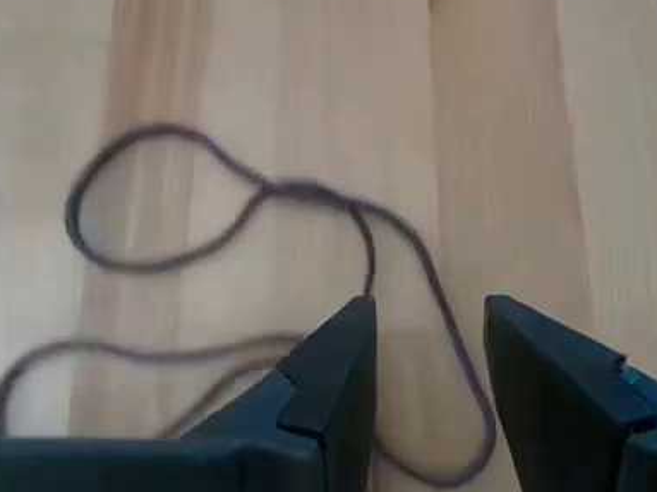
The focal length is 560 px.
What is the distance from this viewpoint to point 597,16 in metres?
0.19

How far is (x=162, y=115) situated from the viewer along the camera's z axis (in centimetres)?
15.4

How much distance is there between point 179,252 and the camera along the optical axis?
5.74 inches

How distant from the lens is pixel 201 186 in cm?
15.1

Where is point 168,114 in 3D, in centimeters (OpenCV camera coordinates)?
(-4.3, -3.6, 15.5)

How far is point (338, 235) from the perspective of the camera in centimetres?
15.3

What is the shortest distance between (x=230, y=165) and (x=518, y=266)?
0.09 m

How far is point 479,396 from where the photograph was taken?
14.8cm

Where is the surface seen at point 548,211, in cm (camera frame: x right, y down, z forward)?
(6.7, -1.0, 16.5)

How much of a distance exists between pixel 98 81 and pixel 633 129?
0.17m

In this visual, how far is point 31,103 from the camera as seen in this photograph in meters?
0.15

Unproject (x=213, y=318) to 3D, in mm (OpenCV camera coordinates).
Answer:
(-29, 18, 143)

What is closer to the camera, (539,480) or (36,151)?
(539,480)

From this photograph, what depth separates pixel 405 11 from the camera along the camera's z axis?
0.17m

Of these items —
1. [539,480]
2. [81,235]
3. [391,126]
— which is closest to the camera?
[539,480]

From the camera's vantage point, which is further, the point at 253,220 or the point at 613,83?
the point at 613,83

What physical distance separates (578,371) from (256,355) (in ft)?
0.29

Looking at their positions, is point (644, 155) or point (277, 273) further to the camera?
point (644, 155)

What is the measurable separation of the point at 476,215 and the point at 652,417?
10.6cm

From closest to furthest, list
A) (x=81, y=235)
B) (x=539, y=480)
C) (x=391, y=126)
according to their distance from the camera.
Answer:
(x=539, y=480) < (x=81, y=235) < (x=391, y=126)

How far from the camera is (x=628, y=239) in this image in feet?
0.55

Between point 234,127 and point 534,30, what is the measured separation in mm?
107
